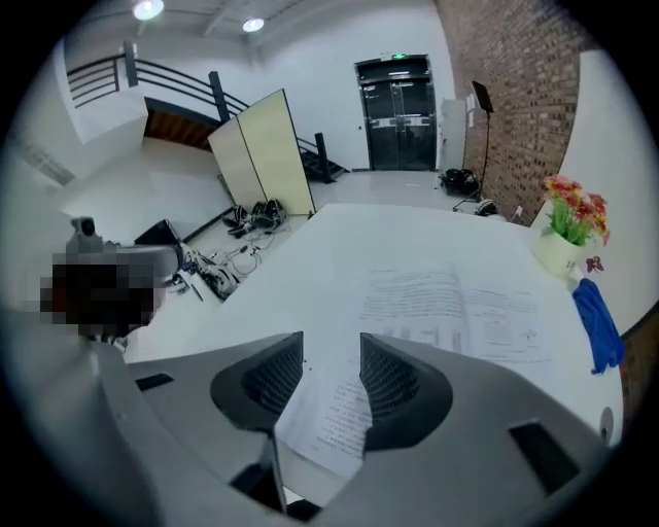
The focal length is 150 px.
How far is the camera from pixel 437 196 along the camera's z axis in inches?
92.27

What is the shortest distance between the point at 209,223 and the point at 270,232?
8.040 ft

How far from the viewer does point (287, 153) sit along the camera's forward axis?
1838mm

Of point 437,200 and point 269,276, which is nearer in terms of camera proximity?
point 269,276

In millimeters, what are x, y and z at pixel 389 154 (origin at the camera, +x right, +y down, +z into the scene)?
(1751, -3064, 3890)

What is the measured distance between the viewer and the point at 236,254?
194.8cm

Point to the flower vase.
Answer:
[565, 242]

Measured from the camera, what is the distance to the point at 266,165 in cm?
205.8

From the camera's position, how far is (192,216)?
9.577 ft

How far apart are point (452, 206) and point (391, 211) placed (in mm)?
2409

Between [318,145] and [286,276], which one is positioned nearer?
[286,276]

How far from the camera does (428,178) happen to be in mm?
3170

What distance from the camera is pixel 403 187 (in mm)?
2865

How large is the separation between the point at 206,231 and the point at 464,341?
14.313ft

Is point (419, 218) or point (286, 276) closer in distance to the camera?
point (286, 276)

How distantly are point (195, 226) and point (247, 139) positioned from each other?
255.6 centimetres

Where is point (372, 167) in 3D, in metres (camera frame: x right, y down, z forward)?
(1.304, -2.847, 4.307)

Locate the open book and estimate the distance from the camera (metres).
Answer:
[453,300], 0.188 metres

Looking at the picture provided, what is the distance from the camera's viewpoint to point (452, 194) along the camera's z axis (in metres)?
2.301
